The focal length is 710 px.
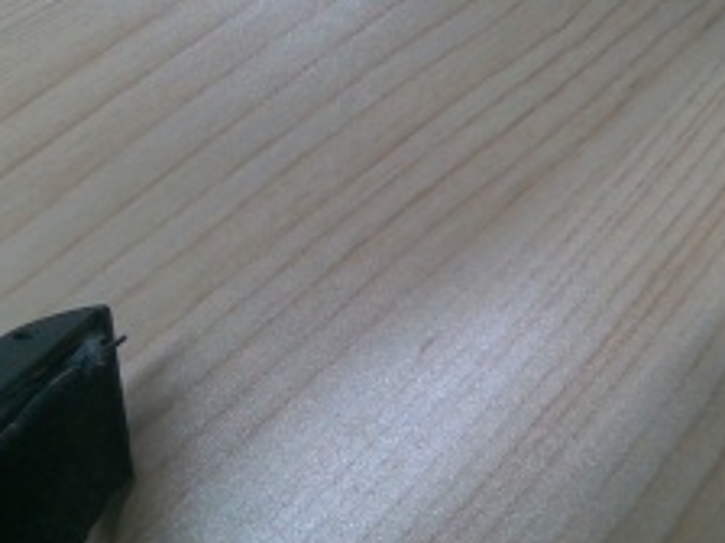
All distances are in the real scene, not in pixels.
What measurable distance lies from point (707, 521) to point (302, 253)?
6.9cm

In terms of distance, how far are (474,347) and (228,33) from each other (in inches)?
3.03

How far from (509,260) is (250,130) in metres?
0.050

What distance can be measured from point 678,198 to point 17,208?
10.9 cm

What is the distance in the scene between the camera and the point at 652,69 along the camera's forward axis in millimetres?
126

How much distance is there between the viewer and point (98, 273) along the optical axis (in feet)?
0.369

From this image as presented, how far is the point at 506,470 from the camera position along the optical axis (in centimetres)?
9.5

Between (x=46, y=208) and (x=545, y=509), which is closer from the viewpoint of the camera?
(x=545, y=509)

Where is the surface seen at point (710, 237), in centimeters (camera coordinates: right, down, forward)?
(5.6, -0.5, 11.0)

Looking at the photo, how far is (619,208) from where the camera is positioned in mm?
113

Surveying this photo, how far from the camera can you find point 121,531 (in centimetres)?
9.4

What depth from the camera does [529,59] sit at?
129 mm

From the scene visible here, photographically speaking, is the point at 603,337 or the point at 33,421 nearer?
the point at 33,421

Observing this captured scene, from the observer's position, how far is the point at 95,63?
0.437 ft

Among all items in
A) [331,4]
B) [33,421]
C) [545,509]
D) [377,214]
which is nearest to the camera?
[33,421]

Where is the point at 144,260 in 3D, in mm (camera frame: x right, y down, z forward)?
(-35, -2, 113)

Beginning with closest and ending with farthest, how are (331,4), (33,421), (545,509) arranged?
(33,421) → (545,509) → (331,4)

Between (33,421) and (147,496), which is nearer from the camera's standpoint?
(33,421)

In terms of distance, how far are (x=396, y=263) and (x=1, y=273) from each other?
2.47 inches

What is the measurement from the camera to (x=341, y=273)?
4.34 inches

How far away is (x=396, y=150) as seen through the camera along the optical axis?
121 millimetres

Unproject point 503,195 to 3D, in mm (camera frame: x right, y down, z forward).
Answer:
(23, -12, 115)

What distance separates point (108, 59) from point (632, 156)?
96mm
